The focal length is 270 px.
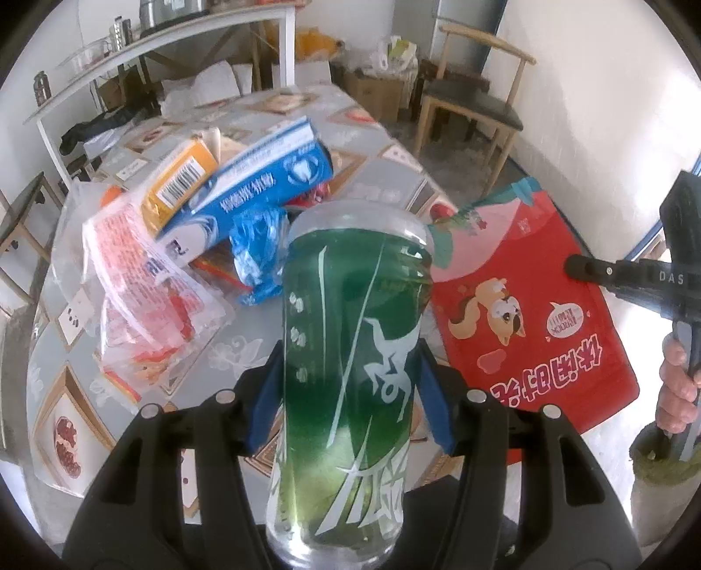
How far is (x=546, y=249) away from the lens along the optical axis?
174 mm

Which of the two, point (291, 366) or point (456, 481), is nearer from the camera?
point (291, 366)

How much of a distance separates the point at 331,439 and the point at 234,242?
0.127m

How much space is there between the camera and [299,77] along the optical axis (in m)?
1.311

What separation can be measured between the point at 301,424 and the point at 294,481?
2.5 centimetres

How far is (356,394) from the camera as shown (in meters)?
0.089

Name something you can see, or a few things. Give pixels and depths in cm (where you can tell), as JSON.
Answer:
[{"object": "table", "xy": [246, 351], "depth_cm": 18.9}, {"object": "green plastic bottle", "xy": [351, 373], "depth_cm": 9.0}, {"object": "red bag", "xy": [526, 307]}]

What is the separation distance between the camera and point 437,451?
0.513 ft

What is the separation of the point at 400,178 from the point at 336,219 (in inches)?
9.68

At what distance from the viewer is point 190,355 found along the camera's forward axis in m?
0.182

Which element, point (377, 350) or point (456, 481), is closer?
point (377, 350)

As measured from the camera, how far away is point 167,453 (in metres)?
0.051

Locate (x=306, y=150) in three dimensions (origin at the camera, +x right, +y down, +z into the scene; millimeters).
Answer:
(-31, -85, 161)

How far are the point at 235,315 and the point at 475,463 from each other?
0.200 meters

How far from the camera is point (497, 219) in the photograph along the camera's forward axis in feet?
0.636

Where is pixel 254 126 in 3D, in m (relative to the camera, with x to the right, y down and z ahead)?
(-0.173, -0.272, 0.399)

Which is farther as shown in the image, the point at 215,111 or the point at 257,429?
the point at 215,111

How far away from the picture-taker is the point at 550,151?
1050 millimetres
